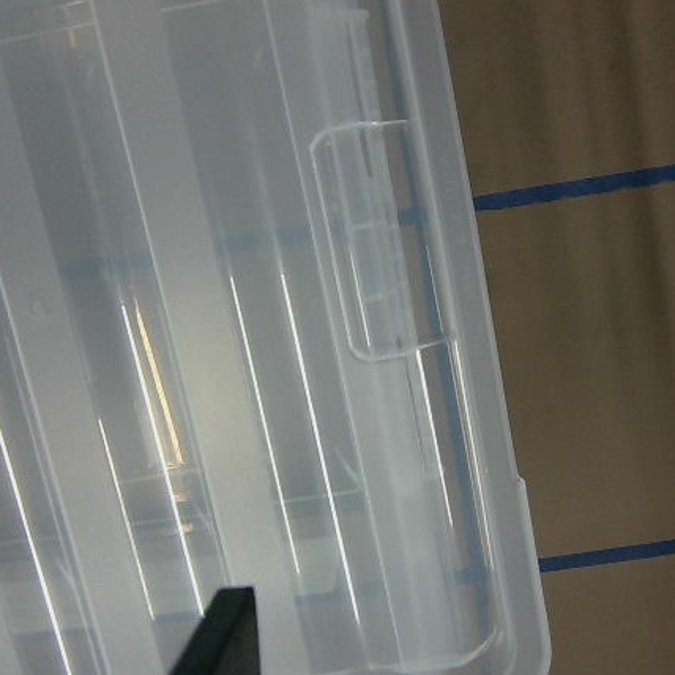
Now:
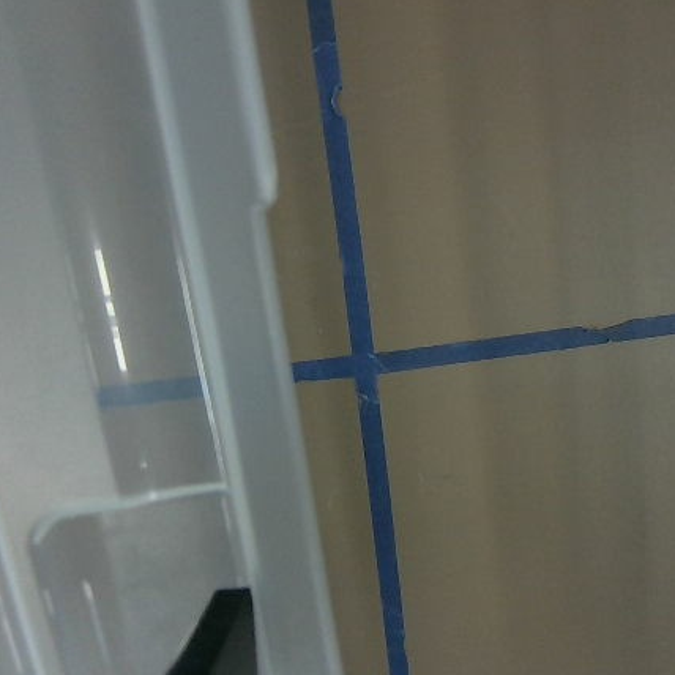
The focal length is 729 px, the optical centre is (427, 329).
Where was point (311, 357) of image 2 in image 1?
out of view
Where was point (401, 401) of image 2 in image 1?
out of view
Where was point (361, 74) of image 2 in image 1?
out of view
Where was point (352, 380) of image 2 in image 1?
out of view
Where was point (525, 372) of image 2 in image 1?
out of view
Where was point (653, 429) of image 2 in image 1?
out of view
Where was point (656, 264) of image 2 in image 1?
out of view
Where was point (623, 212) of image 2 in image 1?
out of view
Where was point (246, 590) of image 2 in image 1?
on the gripper
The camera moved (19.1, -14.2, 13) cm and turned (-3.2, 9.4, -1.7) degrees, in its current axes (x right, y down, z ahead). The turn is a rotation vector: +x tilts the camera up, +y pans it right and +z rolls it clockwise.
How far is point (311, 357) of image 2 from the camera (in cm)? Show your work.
Match in image 1: out of view, so can't triangulate
Depth by eye ≈ 32.6 cm
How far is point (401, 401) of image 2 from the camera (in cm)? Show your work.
Match in image 1: out of view, so can't triangulate
Depth by eye ≈ 33.7 cm
